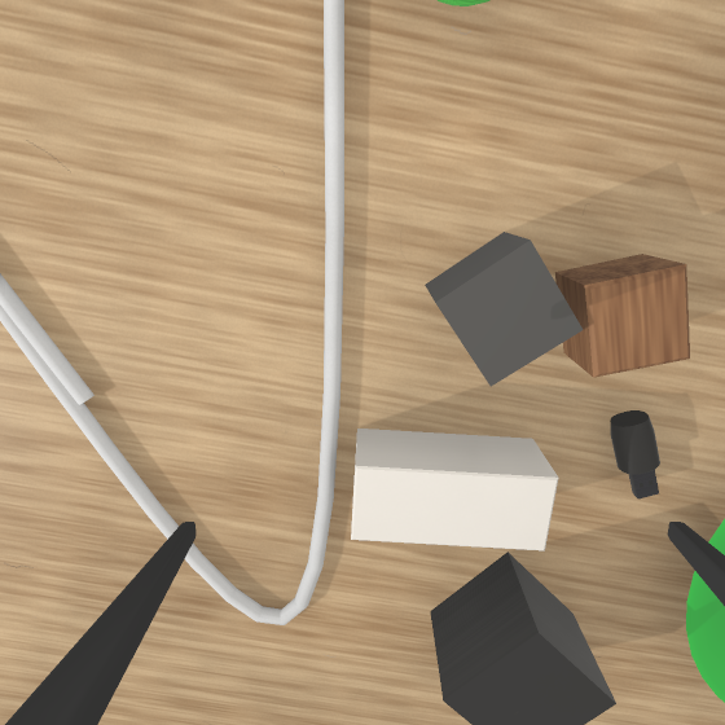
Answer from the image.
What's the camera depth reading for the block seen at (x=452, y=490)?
~18.1 centimetres.

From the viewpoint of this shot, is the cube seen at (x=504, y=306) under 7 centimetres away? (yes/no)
No.

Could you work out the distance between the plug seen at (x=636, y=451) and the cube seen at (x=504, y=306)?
~8.2 centimetres.

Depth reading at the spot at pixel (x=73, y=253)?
~19.0 centimetres.

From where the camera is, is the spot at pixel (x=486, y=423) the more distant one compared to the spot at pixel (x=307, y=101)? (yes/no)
Yes.

